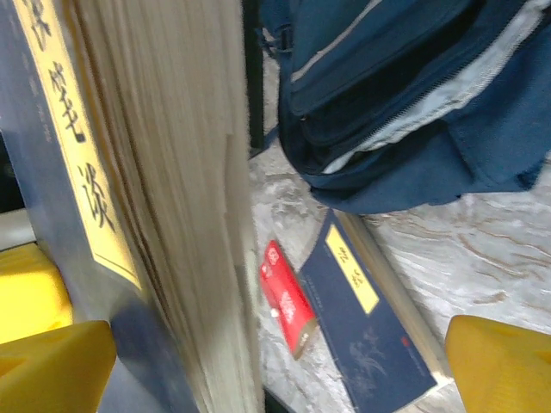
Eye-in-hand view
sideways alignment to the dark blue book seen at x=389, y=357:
3.9 inches right.
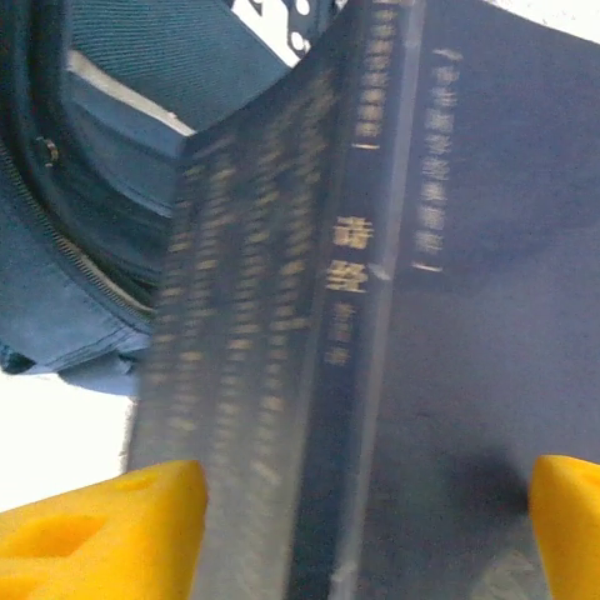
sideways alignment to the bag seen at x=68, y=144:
5.2 inches left.
